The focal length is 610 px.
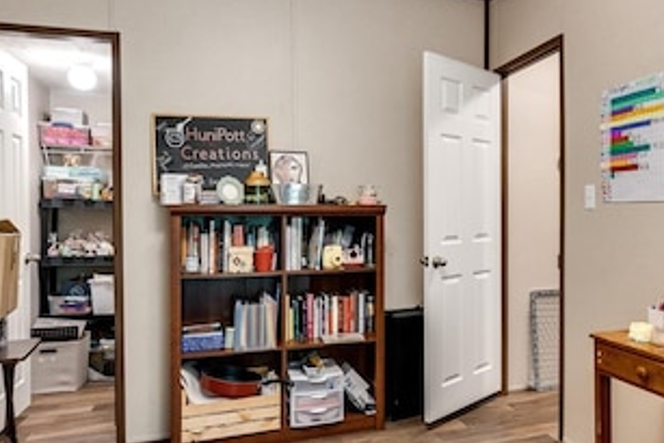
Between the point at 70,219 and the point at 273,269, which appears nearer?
the point at 273,269

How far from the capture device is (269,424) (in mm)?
3239

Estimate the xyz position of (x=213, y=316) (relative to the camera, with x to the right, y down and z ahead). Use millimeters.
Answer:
(-618, 517, 3464)

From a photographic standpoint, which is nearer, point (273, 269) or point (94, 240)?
point (273, 269)

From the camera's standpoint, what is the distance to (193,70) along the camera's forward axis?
3355 mm

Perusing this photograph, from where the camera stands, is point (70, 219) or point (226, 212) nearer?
point (226, 212)

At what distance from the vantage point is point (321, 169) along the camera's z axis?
354cm

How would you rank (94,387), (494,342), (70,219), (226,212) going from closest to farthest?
(226,212), (494,342), (94,387), (70,219)

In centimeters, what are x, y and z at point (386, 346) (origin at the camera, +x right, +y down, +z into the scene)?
(33, 71, 345)

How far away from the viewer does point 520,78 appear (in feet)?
12.7

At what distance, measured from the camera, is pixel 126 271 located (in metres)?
3.31

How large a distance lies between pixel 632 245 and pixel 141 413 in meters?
2.60

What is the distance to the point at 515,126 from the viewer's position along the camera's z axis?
3.83 metres

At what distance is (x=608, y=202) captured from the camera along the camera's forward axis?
105 inches

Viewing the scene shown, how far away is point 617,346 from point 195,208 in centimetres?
203

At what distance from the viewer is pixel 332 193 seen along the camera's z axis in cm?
356

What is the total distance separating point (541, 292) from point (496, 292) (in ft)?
1.29

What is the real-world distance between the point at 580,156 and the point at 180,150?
206 centimetres

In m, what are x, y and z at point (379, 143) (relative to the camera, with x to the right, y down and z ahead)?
(0.31, -0.47, 3.63)

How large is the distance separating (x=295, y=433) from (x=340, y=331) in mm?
569

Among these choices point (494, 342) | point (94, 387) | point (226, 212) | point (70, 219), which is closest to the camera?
point (226, 212)

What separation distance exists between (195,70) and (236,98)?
0.25 meters

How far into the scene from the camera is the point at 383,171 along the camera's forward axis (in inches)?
143
